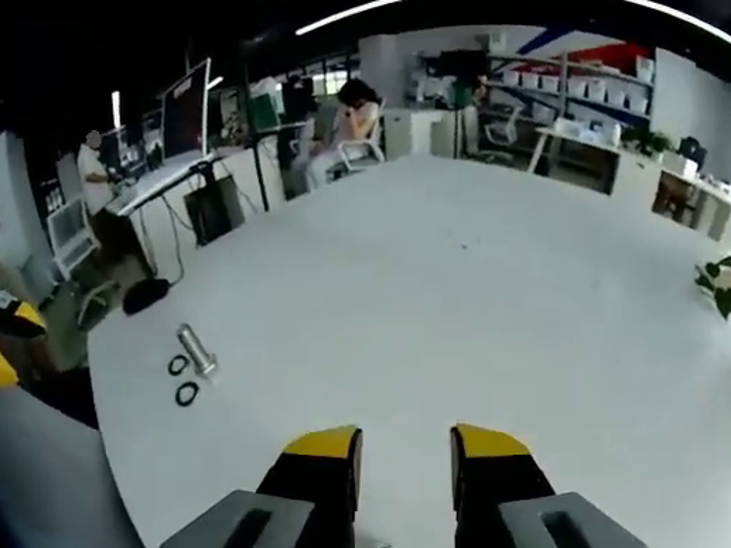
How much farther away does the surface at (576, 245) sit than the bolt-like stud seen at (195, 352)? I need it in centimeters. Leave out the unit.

16.3

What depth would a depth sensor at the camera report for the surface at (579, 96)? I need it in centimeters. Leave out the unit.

322.9

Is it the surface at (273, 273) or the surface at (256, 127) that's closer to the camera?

surface at (273, 273)

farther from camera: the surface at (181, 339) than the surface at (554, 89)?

Nope.

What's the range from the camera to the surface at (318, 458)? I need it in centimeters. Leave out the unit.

7.9

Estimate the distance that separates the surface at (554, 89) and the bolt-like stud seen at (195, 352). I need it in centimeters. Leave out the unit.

553.6

